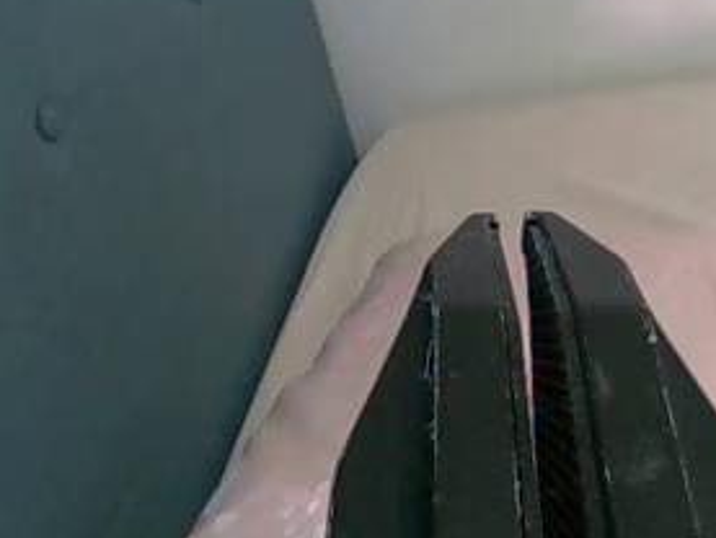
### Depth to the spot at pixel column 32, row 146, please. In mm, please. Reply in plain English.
Somewhere near 560 millimeters.

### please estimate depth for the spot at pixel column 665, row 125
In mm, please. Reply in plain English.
About 837 millimeters.

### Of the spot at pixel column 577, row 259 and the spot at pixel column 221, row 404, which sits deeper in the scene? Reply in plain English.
That's the spot at pixel column 221, row 404.

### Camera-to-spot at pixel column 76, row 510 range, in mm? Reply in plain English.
Close to 581 millimeters.

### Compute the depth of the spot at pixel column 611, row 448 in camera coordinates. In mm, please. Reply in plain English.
It's roughly 76 millimeters from the lens.

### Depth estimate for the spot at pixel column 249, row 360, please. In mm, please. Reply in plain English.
793 millimeters, roughly.

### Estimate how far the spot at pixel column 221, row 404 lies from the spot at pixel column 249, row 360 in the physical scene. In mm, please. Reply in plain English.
Straight line: 56 millimeters.

